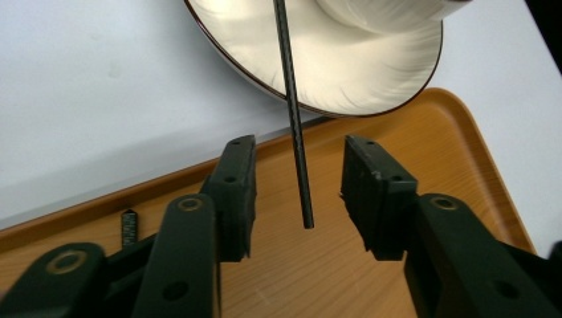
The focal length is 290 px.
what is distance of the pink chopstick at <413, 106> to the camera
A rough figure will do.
Not in view
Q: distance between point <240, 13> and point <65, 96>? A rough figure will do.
About 4 inches
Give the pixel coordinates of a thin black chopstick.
<294, 126>
